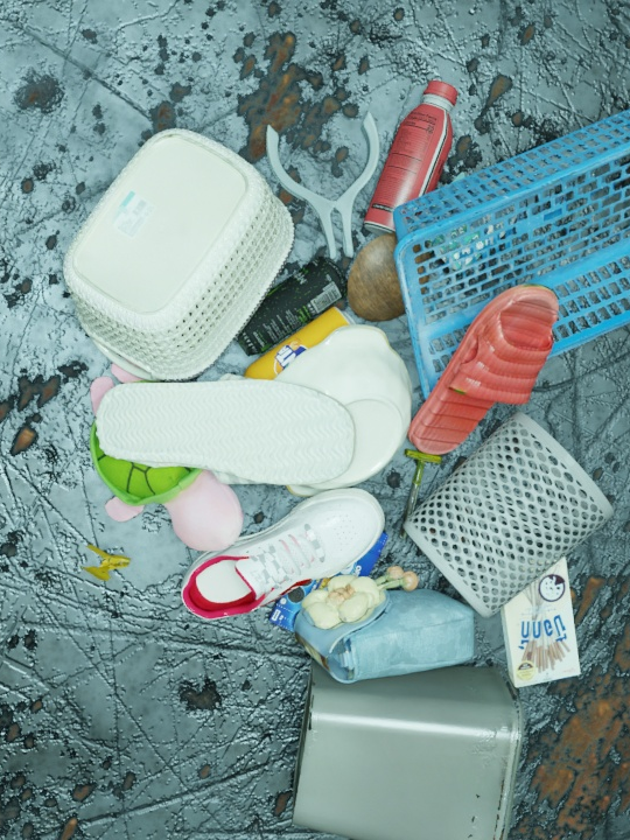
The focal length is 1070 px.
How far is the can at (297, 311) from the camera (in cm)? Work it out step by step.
Edge pixels: (238, 342), (340, 269)
True size across the view ≈ 13.9 cm
Apparent size = sqrt((340 - 238)^2 + (342 - 269)^2) = 125 px
Distance from the camera = focal length * true size / apparent size = 1070 * 13.9 / 125 = 119.0 cm
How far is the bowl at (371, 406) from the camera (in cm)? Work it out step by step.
Edge pixels: (346, 326), (345, 487)
True size across the view ≈ 17.4 cm
Apparent size = sqrt((346 - 345)^2 + (487 - 326)^2) = 161 px
Distance from the camera = focal length * true size / apparent size = 1070 * 17.4 / 161 = 115.6 cm
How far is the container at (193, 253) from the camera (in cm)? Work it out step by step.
Edge pixels: (249, 162), (107, 357)
True size across the view ≈ 24.8 cm
Apparent size = sqrt((249 - 107)^2 + (357 - 162)^2) = 241 px
Distance from the camera = focal length * true size / apparent size = 1070 * 24.8 / 241 = 110.1 cm
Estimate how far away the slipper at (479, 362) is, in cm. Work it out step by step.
Edge pixels: (542, 286), (440, 454)
True size across the view ≈ 21.3 cm
Apparent size = sqrt((542 - 440)^2 + (454 - 286)^2) = 197 px
Distance from the camera = focal length * true size / apparent size = 1070 * 21.3 / 197 = 115.7 cm
